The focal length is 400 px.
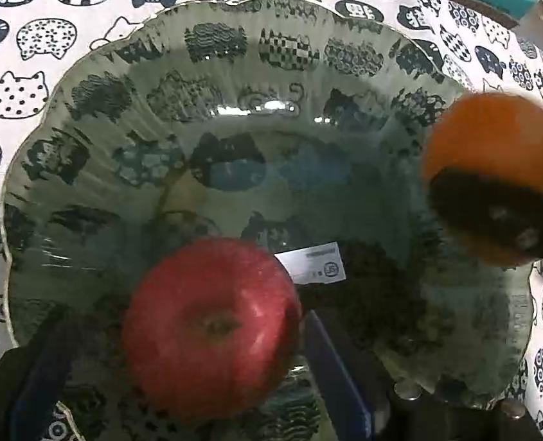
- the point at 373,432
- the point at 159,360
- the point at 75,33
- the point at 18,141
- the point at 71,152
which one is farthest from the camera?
the point at 75,33

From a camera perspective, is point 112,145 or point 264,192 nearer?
point 112,145

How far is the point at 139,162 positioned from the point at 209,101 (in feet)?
0.179

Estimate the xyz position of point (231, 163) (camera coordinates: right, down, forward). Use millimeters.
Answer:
(-21, -31, 213)

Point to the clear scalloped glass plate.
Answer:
[256, 62]

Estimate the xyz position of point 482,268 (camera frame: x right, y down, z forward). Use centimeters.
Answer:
(12.8, 2.9, 21.1)

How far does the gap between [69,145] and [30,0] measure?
14.5 centimetres

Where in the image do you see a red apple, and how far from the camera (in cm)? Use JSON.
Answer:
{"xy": [214, 326], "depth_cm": 12.4}

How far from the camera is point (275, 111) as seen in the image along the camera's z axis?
0.230 metres

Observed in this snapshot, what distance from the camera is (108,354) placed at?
15.0 cm

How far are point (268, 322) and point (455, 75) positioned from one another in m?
0.245

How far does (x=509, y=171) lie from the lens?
9.7 centimetres

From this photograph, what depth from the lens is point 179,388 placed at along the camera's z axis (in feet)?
0.384

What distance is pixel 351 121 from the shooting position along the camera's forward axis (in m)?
0.238

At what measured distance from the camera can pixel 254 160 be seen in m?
0.217

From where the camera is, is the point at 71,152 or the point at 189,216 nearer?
the point at 71,152

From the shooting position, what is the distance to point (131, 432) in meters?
0.138

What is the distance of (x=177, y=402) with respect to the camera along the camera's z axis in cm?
11.8

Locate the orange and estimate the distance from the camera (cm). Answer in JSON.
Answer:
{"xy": [505, 153], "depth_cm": 9.9}

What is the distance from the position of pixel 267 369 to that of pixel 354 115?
0.558 ft
